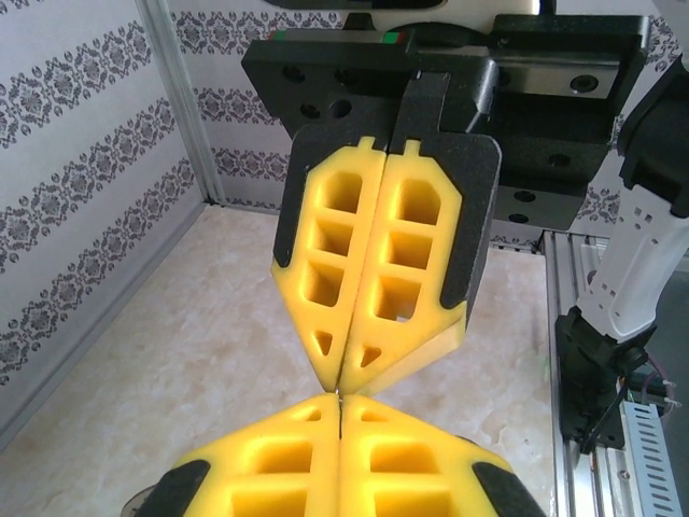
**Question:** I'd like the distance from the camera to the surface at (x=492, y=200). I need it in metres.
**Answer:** 0.097 m

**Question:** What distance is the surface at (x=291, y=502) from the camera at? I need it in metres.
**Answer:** 0.061 m

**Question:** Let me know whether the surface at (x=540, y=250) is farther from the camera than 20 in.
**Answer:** Yes

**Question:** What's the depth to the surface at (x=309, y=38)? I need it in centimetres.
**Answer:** 12.4 cm

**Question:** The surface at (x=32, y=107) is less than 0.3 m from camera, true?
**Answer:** No

